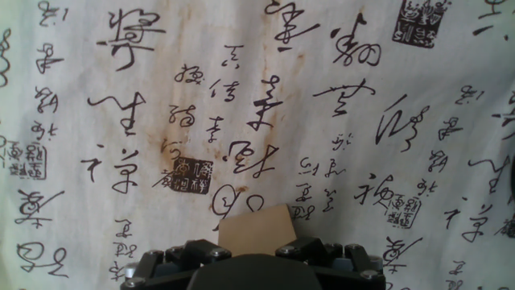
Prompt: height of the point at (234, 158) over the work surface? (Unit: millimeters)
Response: 0 mm.

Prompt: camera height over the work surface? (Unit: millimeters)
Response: 264 mm.

